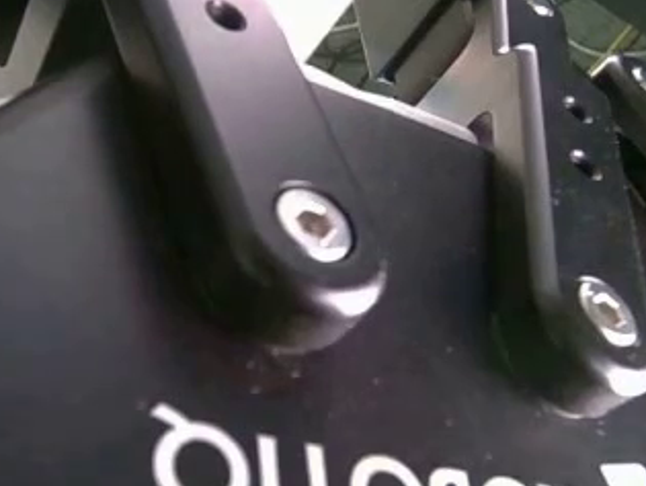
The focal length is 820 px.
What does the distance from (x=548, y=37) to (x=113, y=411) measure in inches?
3.89

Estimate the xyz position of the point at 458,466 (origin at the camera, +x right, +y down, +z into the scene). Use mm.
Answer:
(13, 22, 79)

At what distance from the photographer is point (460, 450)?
3.16 inches

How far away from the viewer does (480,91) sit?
0.420 ft

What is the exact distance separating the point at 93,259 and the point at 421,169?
0.154ft

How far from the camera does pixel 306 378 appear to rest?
7.5 centimetres

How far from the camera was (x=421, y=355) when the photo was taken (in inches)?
3.33

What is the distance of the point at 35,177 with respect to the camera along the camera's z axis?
0.074 metres

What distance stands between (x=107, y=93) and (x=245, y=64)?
0.015 meters

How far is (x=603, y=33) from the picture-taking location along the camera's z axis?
5.357ft

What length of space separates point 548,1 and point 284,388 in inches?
3.94

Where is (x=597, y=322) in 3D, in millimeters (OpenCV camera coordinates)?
(30, 9, 91)

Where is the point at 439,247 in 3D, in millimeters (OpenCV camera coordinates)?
(13, 1, 97)

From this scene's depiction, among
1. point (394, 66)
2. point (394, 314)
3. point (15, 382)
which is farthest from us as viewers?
point (394, 66)

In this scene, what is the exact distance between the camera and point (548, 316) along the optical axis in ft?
0.292

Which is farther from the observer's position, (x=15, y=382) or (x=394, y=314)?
(x=394, y=314)

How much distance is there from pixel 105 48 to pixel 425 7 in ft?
0.273

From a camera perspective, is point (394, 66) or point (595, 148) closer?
point (595, 148)

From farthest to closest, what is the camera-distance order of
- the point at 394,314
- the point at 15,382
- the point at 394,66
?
the point at 394,66 > the point at 394,314 > the point at 15,382

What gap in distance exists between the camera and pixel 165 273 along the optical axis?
0.075 meters

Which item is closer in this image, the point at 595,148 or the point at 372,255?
the point at 372,255

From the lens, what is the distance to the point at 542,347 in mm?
89
